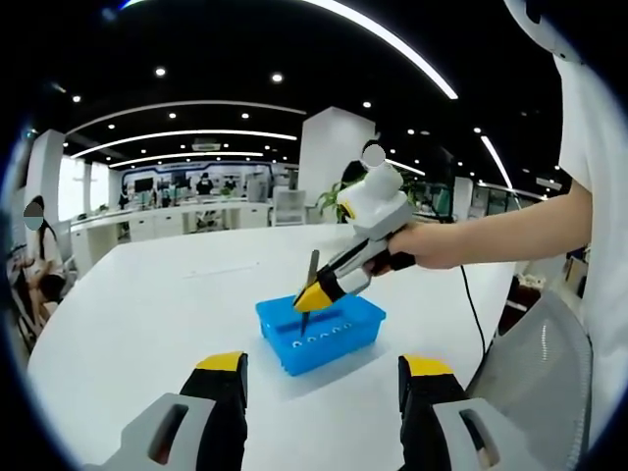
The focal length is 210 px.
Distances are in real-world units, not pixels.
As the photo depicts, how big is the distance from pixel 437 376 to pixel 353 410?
0.533ft

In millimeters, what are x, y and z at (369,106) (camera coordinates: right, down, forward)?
(749, -2525, 2800)

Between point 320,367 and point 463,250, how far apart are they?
0.761ft

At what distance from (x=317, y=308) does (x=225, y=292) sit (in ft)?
0.915

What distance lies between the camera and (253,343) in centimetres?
28.0

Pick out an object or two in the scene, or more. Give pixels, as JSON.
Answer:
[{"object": "container", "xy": [284, 344]}]

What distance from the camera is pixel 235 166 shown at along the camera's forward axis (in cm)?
444.8

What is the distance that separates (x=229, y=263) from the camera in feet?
1.922

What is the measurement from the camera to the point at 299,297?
10.20 inches

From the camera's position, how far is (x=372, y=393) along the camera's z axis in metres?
0.207

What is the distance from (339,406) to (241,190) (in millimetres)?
5229

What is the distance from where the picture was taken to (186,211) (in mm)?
2182

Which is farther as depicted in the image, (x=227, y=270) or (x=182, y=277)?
(x=227, y=270)

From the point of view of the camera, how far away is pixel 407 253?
9.33 inches

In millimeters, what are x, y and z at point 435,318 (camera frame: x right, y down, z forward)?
(227, 131, 370)

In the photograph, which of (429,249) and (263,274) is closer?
(429,249)

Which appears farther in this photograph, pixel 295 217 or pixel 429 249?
pixel 295 217

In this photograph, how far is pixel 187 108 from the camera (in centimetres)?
250.3
